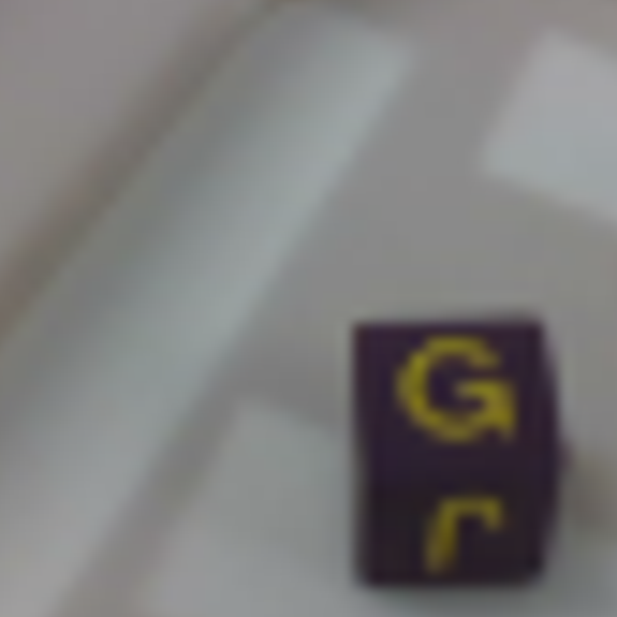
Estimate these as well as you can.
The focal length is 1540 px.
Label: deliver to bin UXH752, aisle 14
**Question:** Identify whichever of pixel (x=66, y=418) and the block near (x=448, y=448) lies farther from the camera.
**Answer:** Pixel (x=66, y=418)

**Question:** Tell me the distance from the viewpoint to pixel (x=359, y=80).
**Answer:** 0.355 m

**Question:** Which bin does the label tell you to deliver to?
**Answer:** Bin UXH752

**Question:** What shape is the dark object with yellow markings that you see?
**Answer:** A cube

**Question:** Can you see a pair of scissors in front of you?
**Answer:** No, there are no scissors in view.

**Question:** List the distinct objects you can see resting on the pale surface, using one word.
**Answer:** Block

